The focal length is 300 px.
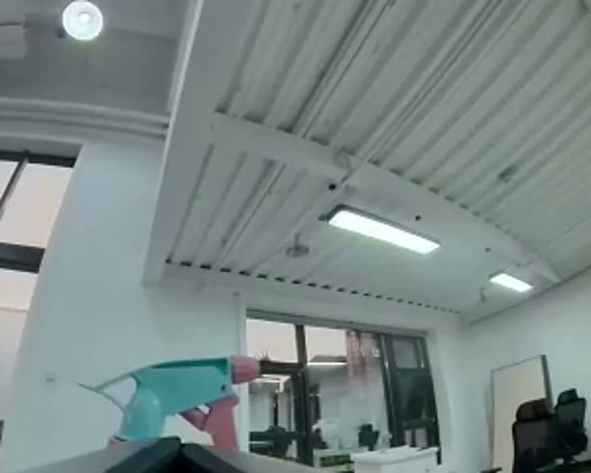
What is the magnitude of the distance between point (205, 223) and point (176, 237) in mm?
302

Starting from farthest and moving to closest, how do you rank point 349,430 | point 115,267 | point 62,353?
1. point 349,430
2. point 115,267
3. point 62,353

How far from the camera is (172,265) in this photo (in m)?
3.02

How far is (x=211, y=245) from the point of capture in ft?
9.61

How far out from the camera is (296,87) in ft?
5.80

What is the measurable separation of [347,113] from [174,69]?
2768 millimetres

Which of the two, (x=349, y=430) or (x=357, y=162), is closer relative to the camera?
(x=357, y=162)

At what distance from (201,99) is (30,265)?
2586mm

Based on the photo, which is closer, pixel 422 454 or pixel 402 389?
pixel 422 454

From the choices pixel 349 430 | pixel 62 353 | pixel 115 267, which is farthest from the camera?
pixel 349 430

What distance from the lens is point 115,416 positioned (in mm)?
1981

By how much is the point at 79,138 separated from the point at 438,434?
645.2 centimetres

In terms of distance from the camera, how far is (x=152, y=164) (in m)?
3.49

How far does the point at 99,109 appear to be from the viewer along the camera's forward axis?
10.096ft

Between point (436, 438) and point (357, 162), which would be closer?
point (357, 162)

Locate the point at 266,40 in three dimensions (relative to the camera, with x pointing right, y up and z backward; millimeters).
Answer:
(-88, 1039, -1514)

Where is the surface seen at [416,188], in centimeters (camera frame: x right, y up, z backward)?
(97.8, 39.5, -252.5)

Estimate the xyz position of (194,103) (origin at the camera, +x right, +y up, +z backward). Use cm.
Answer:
(-52.9, 77.9, -161.0)

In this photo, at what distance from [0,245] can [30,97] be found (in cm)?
206.2

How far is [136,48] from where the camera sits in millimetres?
3175

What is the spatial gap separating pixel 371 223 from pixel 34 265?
3.28 m

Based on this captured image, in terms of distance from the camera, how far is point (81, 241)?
2589 mm

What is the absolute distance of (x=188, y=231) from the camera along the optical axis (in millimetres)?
2706
